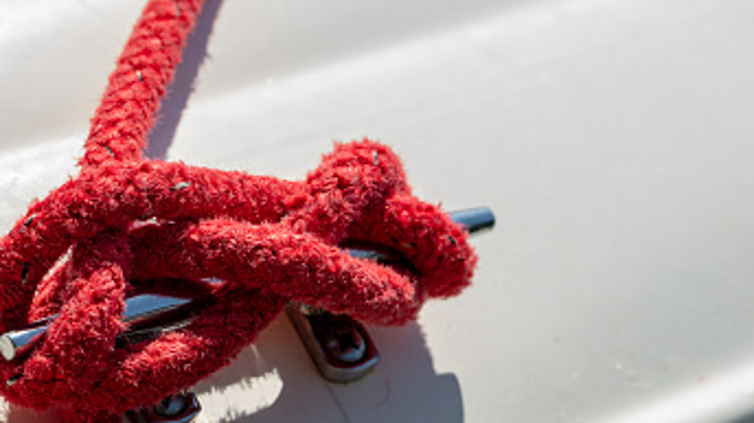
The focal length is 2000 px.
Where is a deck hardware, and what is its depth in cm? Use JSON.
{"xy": [312, 325], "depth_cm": 61.1}
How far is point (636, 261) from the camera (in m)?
0.661
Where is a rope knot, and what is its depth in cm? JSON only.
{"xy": [202, 246], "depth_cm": 57.5}
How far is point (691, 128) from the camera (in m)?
0.702
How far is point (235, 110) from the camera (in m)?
0.666
